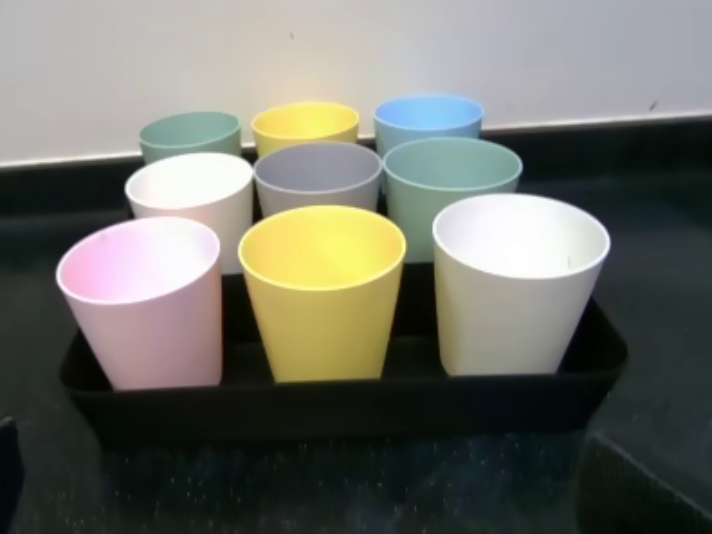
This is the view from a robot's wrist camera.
**Length of the straight line joining the black tray located at column 332, row 410 and the plain pale wall located at column 242, row 44? Use centimeters. Digits only.**
29.5

**From the camera's point of view, is point column 557, row 361 or the plain pale wall located at column 242, row 44 farther away?**
plain pale wall located at column 242, row 44

**Which object has the greater depth, point column 186, row 332 or point column 377, row 128?**
point column 377, row 128

**Tell me whether the black tray located at column 332, row 410 is closer to the camera than point column 447, row 130. (yes/no)**
Yes

**quick q: point column 521, row 192 under 20cm from the cam? (yes/no)**
No

**I want to know how far point column 521, row 192 is from point column 557, row 361. Use centimeters. Digits only.**
22.9

**how far is it point column 447, row 130 to point column 377, row 128
Use centimeters. Digits only.**
4.7

**How far is point column 309, row 224 away from point column 186, row 332? Use centimeters. Digits only.**
8.5

